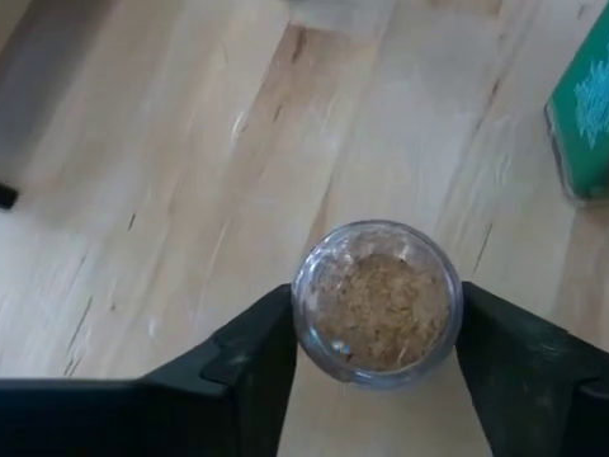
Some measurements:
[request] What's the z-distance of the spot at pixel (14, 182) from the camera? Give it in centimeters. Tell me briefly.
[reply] Seen from the camera, the spot at pixel (14, 182) lies at a depth of 19.3 cm.
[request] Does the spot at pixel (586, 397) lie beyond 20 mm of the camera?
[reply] Yep.
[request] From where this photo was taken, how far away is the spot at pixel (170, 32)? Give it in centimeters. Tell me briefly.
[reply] The depth of the spot at pixel (170, 32) is 19.7 cm.
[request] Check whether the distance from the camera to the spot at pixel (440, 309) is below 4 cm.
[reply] Nope.
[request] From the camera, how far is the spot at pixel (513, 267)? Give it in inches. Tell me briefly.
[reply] Along the camera's viewing axis, the spot at pixel (513, 267) is 5.4 in out.
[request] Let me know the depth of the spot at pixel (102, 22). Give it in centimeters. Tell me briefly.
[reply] Measured from the camera, the spot at pixel (102, 22) is 20.8 cm away.
